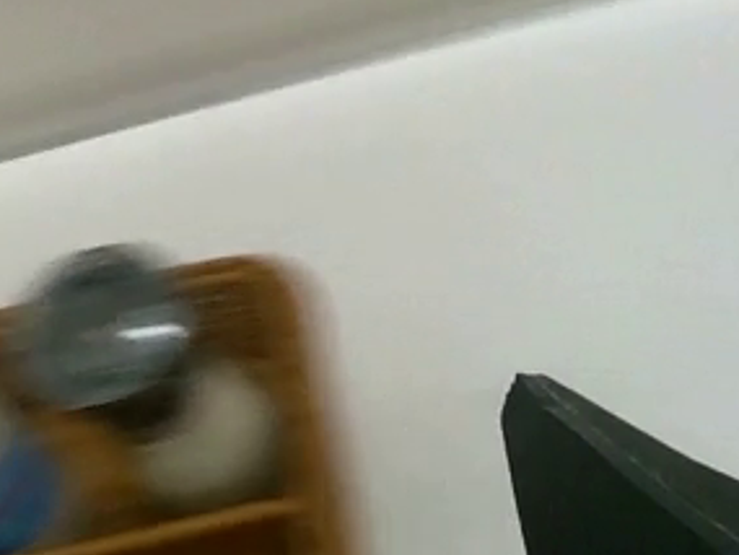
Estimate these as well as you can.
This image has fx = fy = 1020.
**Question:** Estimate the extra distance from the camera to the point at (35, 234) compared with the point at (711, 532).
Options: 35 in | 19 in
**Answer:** 19 in

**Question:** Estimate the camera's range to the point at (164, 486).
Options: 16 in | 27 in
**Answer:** 16 in

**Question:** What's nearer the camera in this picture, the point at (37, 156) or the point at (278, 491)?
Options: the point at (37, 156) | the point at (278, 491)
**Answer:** the point at (278, 491)

